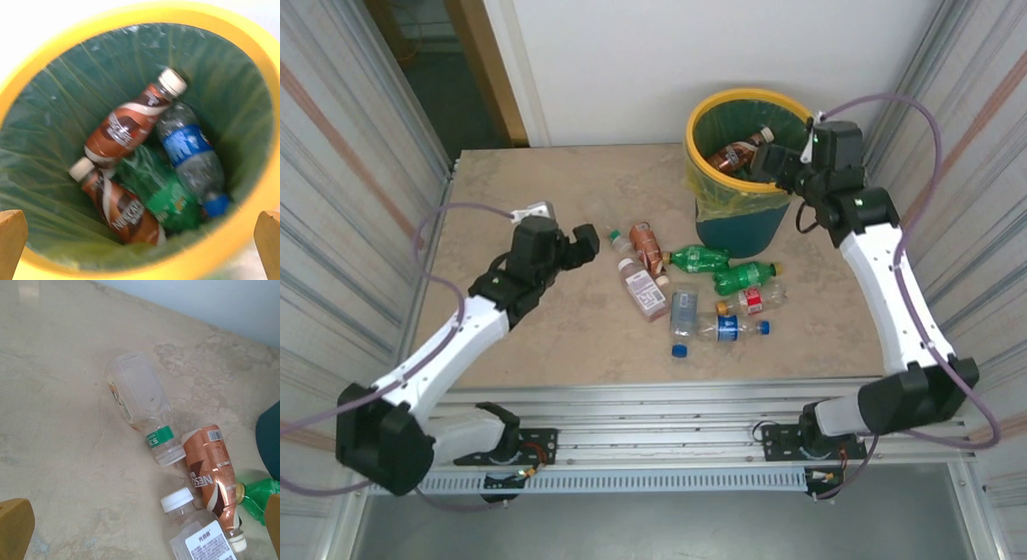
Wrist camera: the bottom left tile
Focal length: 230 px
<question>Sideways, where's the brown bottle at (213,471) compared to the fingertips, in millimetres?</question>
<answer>Approximately 86mm right.</answer>
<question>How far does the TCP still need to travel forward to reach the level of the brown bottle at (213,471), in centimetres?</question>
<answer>The brown bottle at (213,471): 17.2cm.</answer>
